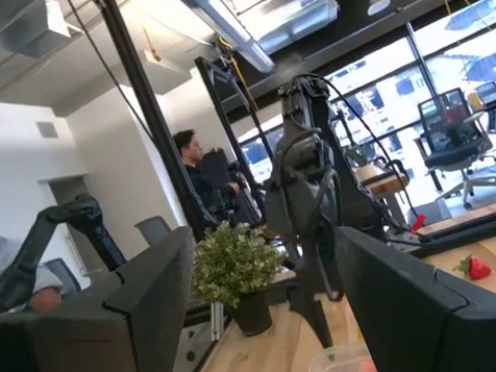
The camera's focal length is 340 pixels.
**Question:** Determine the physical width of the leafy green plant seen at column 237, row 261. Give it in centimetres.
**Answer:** It's about 16.8 centimetres across.

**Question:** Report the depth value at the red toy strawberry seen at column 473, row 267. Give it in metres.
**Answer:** The red toy strawberry seen at column 473, row 267 sits about 0.531 metres away.

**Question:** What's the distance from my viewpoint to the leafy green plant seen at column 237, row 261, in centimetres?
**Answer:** Roughly 62.8 centimetres from the viewpoint.

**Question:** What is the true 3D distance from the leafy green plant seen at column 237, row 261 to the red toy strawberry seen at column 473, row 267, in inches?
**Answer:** Close to 15.3 inches.

